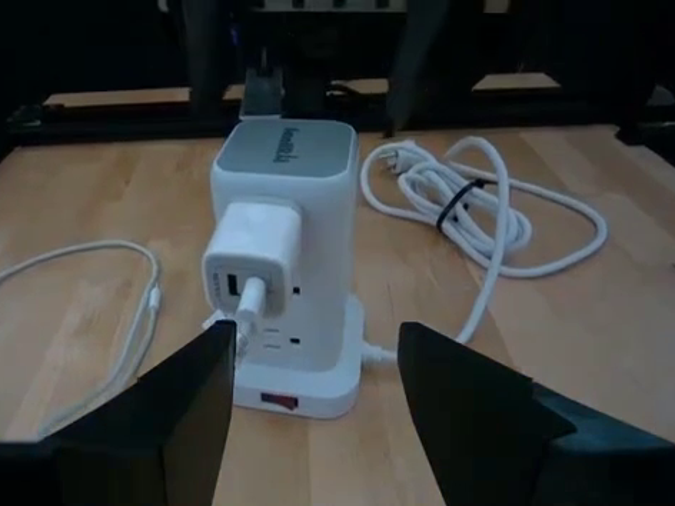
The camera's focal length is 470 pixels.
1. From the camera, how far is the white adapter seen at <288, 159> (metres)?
0.187 m.
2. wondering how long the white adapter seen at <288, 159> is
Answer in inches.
6.1 in.
